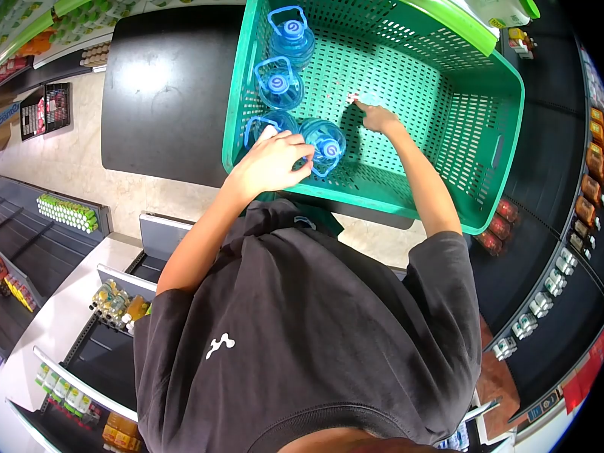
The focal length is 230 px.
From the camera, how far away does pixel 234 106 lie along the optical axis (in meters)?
0.317

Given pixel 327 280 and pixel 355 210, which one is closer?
pixel 327 280

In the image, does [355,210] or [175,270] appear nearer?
[175,270]

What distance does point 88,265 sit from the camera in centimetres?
110.8

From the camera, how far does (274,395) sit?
0.164 m

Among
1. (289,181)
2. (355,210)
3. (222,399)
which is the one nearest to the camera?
(222,399)

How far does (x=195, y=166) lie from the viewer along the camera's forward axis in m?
0.652

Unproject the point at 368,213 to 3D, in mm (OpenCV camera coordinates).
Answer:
(220, -43, 747)

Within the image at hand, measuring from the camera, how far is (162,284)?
338 millimetres

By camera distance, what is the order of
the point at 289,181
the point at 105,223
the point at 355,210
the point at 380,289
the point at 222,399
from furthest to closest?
the point at 105,223 > the point at 355,210 > the point at 289,181 > the point at 380,289 > the point at 222,399

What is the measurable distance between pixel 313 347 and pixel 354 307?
0.276 feet

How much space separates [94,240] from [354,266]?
6.646 ft

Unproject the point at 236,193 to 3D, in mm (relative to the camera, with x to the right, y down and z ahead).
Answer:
(-97, -50, 332)

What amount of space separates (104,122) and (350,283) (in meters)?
0.924

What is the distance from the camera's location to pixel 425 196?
1.176 ft

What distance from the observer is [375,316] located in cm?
25.6

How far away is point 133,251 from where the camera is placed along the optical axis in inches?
56.67

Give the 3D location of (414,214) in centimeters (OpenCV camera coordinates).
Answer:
(22.2, -2.3, 42.1)

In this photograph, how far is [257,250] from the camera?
1.170 feet

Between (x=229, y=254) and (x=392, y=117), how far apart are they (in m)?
0.459

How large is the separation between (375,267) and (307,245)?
0.389 feet

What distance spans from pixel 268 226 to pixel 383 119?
1.156ft

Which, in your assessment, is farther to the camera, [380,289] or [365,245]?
[365,245]
